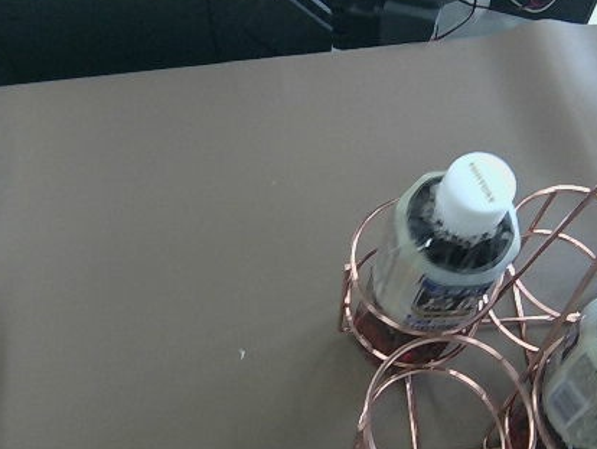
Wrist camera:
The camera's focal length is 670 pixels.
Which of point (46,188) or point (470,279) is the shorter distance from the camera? point (470,279)
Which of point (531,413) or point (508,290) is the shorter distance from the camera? point (531,413)
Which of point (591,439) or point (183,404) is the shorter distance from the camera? point (591,439)
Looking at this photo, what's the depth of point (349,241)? 506 mm
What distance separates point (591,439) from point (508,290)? 189 mm
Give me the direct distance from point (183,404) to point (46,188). 205 mm
